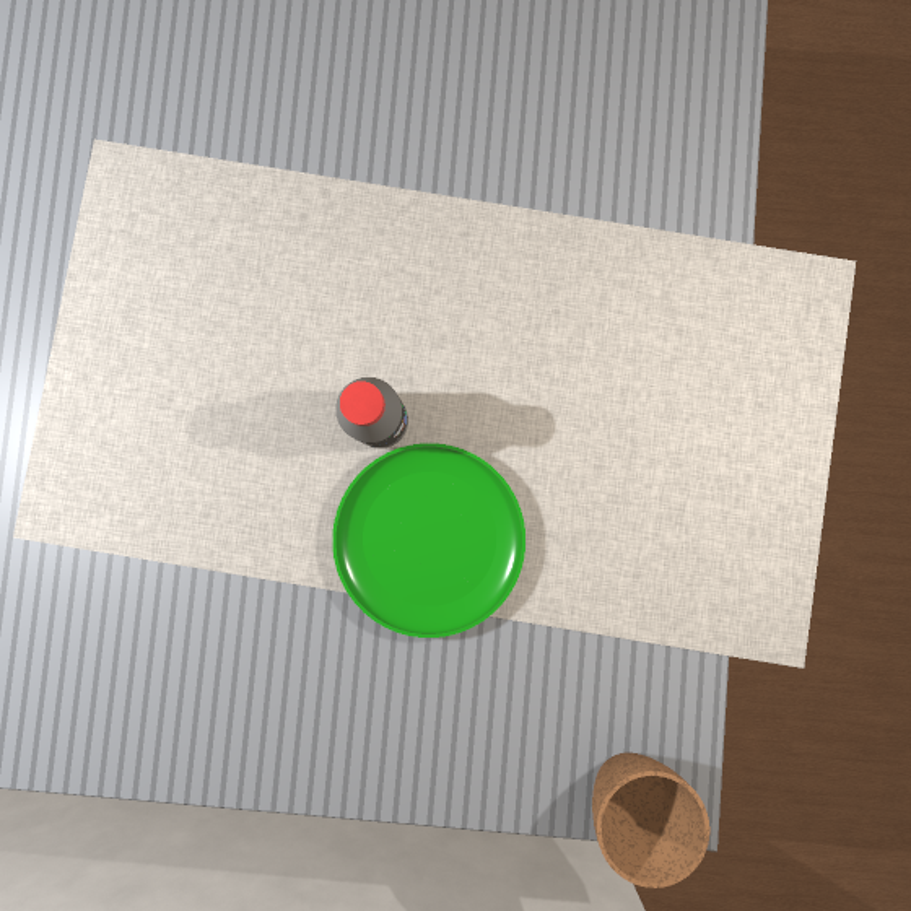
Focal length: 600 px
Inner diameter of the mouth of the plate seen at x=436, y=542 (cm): 15.6 cm
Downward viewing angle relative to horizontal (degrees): 87°
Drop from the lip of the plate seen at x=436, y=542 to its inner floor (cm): 1.2 cm
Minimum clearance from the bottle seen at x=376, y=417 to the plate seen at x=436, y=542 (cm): 0.5 cm
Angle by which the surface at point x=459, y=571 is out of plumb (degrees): 90°
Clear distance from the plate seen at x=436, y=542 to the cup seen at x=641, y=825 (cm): 15.0 cm
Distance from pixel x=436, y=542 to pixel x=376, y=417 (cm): 14.7 cm
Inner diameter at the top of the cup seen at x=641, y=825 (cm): 7.7 cm
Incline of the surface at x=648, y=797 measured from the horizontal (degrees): 0°
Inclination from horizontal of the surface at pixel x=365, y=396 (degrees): 0°
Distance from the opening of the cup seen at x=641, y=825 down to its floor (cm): 5.5 cm
